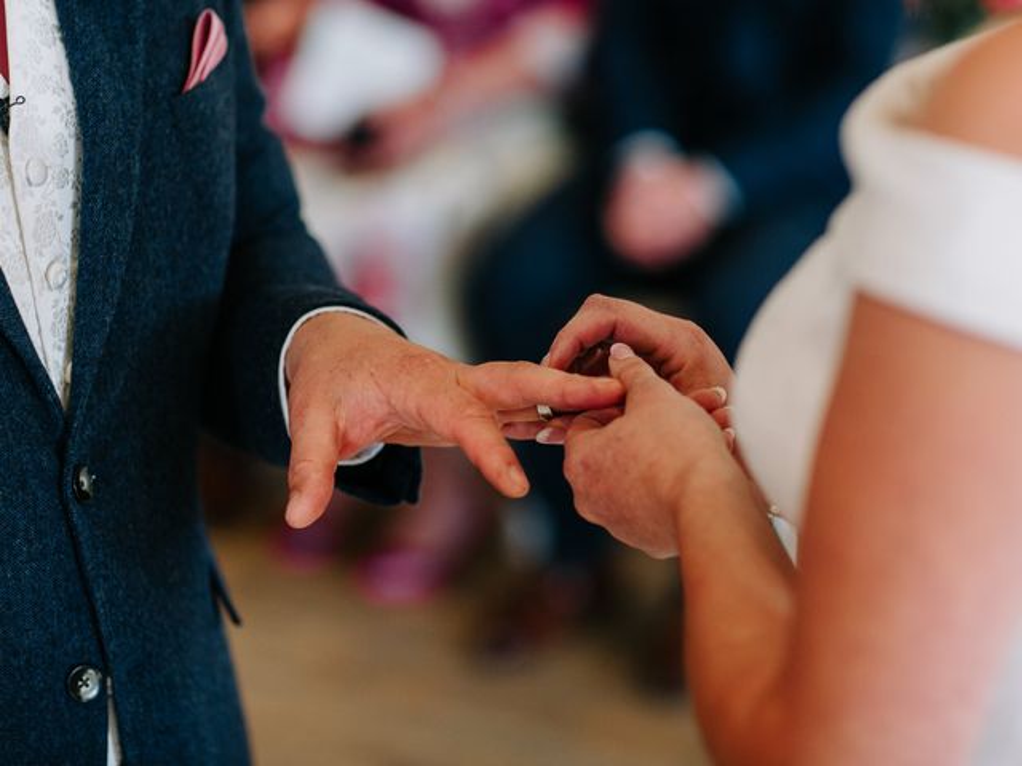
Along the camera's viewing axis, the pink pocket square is 110.0 centimetres out.
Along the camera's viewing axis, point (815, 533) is 83.0 centimetres out.
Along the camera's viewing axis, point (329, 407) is 107.7 centimetres out.
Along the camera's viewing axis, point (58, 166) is 104.6 centimetres out.
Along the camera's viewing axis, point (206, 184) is 111.9 centimetres out.
